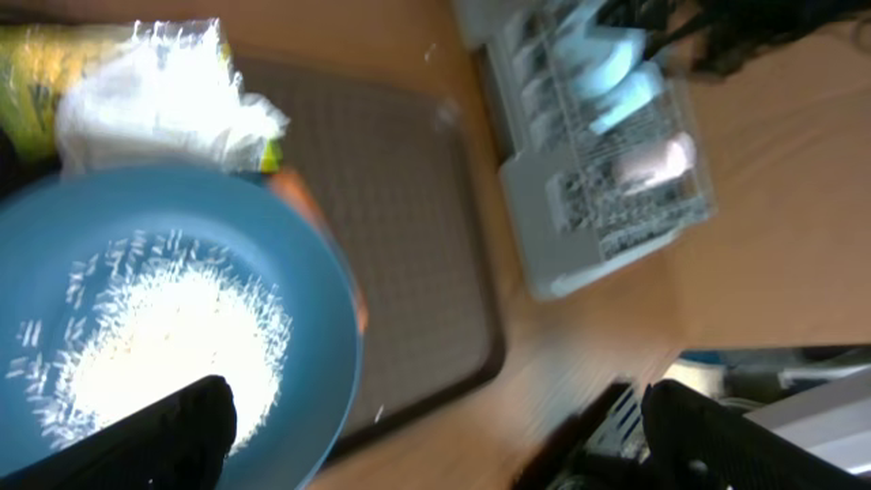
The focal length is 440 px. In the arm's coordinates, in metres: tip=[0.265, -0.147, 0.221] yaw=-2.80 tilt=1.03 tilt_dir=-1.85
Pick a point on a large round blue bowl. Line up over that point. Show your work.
Large round blue bowl: at (61, 219)
Going straight down, the gripper lands at: (158, 388)
Offset right in the picture ≈ -0.063 m
Offset up in the picture ≈ 0.077 m
Picture right, in the arm's axes = (cos(yaw), sin(yaw)) = (cos(-2.80), sin(-2.80)) = (-0.942, -0.335)
Picture up, in the arm's axes = (-sin(yaw), cos(yaw)) = (0.335, -0.942)
Move = offset right × picture right + offset up × picture up = -0.063 × (-0.942, -0.335) + 0.077 × (0.335, -0.942) = (0.085, -0.051) m
Goal = tip + move = (0.265, -0.147) + (0.085, -0.051) = (0.350, -0.198) m
Length of the move = √(0.085² + (-0.051)²) = 0.099 m
Lined up to begin with (within 0.02 m)? 0.099 ≥ 0.02, so no
